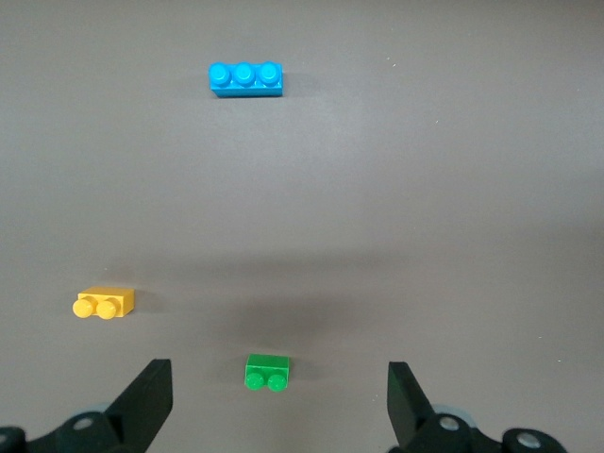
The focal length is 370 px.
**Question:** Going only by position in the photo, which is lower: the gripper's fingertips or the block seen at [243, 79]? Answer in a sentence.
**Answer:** In the photo, the gripper's fingertips appear lower than the block seen at [243, 79].

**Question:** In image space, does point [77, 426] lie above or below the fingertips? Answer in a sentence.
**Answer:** In the picture, point [77, 426] is below the fingertips.

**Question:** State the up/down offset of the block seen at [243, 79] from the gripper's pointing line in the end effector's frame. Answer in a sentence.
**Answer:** The TCP, moving up or down in the tool frame to center on the block seen at [243, 79], needs to go 8.9 in up.

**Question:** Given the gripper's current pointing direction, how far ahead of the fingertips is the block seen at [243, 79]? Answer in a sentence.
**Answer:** Moving straight along its axis, the tool tip reaches the level of the block seen at [243, 79] after 12.5 in.

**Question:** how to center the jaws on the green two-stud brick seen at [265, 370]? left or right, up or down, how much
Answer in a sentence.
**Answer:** In its own frame, the gripper should go toward the green two-stud brick seen at [265, 370] by 1.9 in to the left and 6.8 in down.

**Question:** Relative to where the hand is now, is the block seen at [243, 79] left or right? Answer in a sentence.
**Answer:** Aligning the TCP with the block seen at [243, 79] requires a shift to the left.

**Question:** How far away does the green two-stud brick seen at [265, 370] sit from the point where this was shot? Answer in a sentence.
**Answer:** From where the picture was taken, the green two-stud brick seen at [265, 370] is about 20.9 in away.

